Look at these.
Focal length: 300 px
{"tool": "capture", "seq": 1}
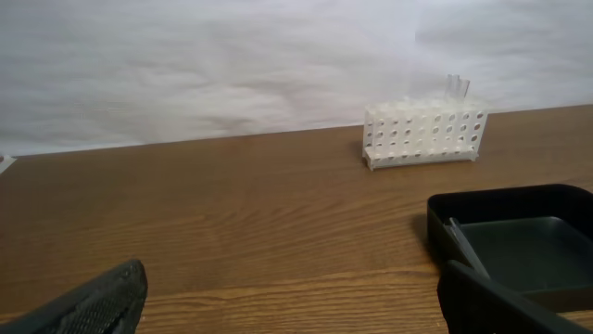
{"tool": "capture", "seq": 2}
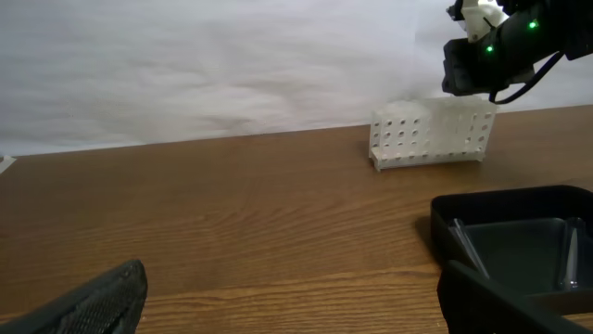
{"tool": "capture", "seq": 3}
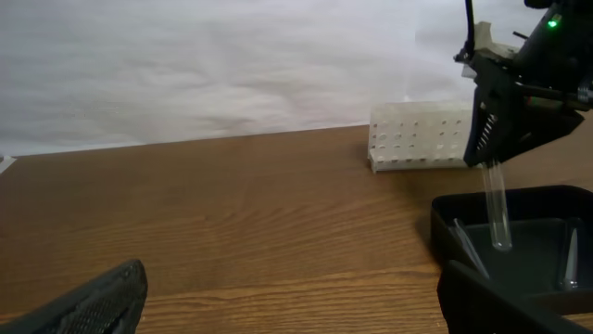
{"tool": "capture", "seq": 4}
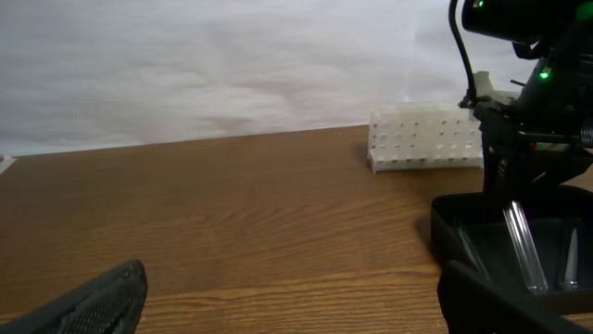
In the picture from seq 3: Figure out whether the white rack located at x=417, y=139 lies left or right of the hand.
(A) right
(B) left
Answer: (A) right
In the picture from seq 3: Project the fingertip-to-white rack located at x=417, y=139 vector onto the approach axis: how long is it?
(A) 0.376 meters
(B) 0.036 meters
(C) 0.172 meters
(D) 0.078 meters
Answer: (A) 0.376 meters
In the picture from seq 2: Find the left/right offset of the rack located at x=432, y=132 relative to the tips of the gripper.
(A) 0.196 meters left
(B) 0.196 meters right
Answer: (B) 0.196 meters right
